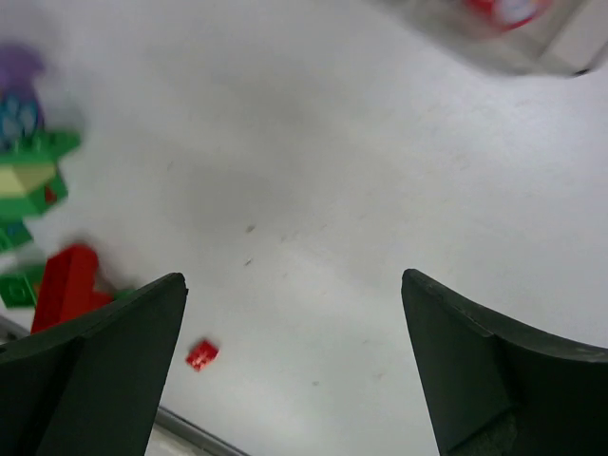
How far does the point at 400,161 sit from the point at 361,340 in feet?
0.457

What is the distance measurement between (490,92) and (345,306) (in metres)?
0.169

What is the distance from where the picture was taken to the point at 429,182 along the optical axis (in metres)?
0.238

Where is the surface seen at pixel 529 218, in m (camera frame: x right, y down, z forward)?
(0.142, -0.008, 0.237)

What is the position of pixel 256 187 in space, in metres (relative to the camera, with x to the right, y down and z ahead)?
(-0.033, -0.029, 0.255)

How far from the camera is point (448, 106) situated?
0.723 ft

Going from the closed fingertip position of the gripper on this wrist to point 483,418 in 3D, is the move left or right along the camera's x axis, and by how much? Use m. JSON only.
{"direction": "right", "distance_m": 0.044}

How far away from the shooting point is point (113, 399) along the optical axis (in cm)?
9.4

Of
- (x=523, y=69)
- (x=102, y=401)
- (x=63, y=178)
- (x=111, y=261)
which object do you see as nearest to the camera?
(x=102, y=401)

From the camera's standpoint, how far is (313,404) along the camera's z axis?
31.9 centimetres

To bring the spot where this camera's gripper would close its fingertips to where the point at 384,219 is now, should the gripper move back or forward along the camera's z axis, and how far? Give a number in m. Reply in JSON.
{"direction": "forward", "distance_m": 0.102}

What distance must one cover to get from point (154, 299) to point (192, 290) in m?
0.180

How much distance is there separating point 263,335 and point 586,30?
283 millimetres

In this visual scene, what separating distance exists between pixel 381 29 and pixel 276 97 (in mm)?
71

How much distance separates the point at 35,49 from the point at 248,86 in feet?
0.473

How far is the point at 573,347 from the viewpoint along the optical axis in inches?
2.89

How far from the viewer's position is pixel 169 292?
0.436 feet

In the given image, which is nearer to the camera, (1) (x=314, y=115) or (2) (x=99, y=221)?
(1) (x=314, y=115)

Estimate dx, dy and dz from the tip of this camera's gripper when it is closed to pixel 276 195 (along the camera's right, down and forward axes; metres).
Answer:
(-0.014, -0.043, 0.106)

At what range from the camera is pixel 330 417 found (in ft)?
1.057

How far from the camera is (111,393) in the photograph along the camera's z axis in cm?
9.4

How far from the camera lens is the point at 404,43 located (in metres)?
0.212

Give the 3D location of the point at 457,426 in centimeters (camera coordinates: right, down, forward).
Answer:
(3.9, 5.0, 9.6)

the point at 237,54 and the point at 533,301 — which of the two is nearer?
the point at 237,54

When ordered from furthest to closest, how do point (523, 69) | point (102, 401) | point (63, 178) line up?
1. point (63, 178)
2. point (523, 69)
3. point (102, 401)

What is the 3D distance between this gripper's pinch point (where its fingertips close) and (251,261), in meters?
0.133

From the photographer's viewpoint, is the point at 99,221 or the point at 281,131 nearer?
the point at 281,131
